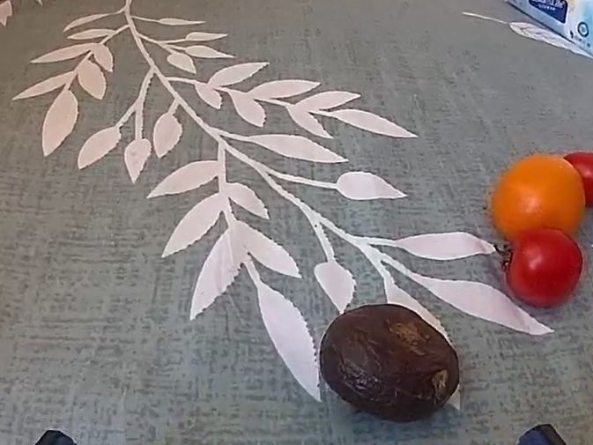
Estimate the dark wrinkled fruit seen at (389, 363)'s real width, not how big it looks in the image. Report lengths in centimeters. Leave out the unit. 3.7
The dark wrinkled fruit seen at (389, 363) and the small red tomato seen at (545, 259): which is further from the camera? small red tomato
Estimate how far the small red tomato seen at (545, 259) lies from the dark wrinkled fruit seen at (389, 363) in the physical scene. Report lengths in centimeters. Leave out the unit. 7.9
